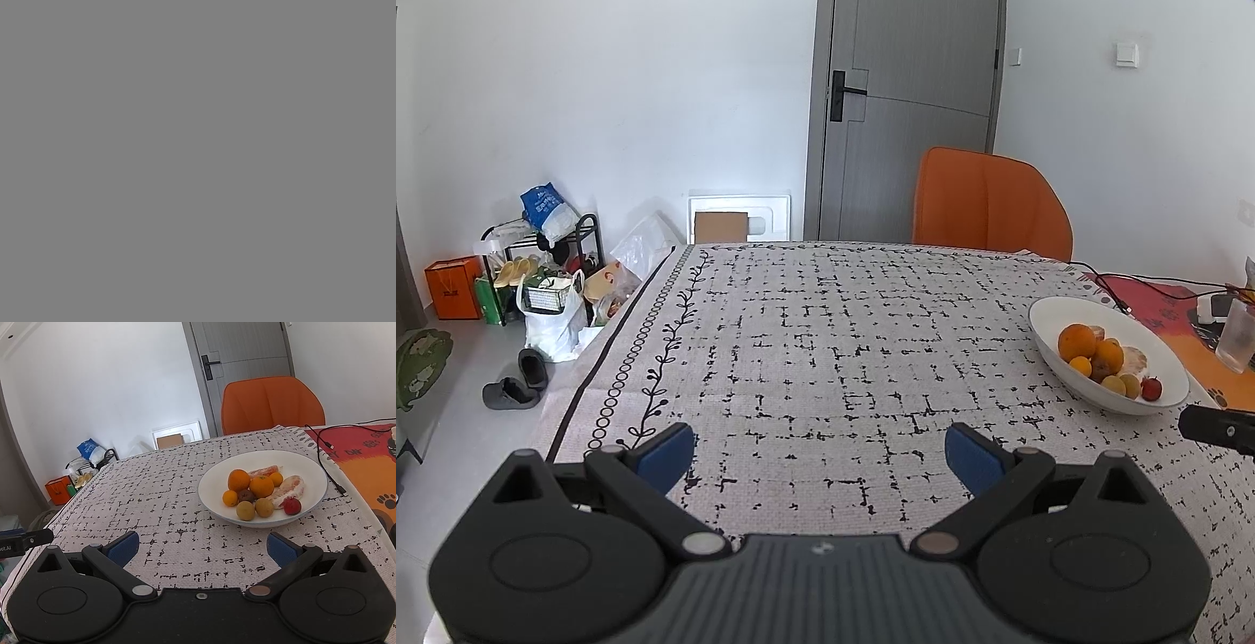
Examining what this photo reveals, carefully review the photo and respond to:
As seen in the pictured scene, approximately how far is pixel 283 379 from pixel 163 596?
38.49 inches

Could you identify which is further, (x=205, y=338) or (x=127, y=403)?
(x=127, y=403)

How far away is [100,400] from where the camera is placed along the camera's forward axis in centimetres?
174.5

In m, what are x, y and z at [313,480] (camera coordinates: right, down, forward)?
(0.182, -0.004, 0.281)

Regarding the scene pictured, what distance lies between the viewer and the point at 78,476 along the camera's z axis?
2.06m

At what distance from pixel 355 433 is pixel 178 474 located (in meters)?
0.54

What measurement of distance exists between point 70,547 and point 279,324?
6.636ft

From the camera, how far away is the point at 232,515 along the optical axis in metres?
0.28

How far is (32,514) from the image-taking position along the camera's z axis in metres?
2.01

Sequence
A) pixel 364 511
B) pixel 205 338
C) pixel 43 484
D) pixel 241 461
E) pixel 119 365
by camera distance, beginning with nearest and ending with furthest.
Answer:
1. pixel 364 511
2. pixel 241 461
3. pixel 205 338
4. pixel 119 365
5. pixel 43 484

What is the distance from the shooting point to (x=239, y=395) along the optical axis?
30.75 inches

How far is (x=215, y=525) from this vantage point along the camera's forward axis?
289mm

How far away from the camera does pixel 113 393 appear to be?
5.579 feet

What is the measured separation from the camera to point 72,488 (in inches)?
80.08

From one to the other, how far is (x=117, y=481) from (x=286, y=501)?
437 mm

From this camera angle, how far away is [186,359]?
151.1cm

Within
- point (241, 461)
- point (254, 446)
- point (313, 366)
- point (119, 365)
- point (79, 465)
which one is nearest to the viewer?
point (241, 461)

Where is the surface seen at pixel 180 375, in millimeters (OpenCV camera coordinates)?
(-154, -950, 1590)

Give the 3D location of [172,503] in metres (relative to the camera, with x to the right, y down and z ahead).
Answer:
(-0.048, 0.037, 0.368)

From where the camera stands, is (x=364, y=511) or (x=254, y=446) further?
(x=254, y=446)

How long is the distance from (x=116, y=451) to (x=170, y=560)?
2.00 m

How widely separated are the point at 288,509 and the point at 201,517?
0.13m
